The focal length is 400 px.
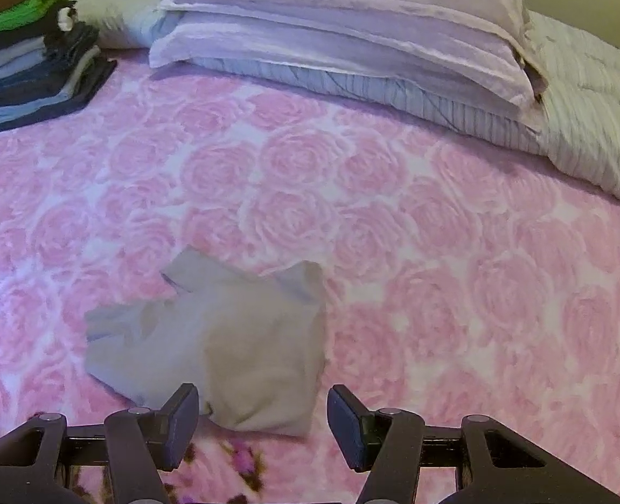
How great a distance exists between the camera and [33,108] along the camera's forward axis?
2.174 ft

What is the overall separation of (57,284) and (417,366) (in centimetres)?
46.2

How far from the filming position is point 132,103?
0.702 meters

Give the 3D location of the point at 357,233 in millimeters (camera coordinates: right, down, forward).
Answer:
(63, -25, 521)

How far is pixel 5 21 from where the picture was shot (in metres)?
0.491

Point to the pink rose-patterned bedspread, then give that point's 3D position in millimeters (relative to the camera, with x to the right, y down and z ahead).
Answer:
(426, 248), at (153, -7, 511)

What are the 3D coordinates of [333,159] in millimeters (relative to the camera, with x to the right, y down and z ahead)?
(38, -141, 602)

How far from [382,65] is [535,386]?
53.2 centimetres

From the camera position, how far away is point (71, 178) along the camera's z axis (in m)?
0.579

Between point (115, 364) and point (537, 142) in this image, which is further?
point (537, 142)

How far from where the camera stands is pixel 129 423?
0.265 feet

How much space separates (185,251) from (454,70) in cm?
48.3

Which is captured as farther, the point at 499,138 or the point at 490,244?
the point at 499,138

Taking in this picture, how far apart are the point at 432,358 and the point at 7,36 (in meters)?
0.892

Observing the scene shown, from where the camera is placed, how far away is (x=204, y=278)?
1.535 ft

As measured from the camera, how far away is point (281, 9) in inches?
23.92

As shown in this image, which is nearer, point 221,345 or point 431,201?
point 221,345

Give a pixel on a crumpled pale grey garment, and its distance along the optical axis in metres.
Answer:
[221, 345], 0.416 metres

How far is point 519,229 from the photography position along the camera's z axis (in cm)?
53.8
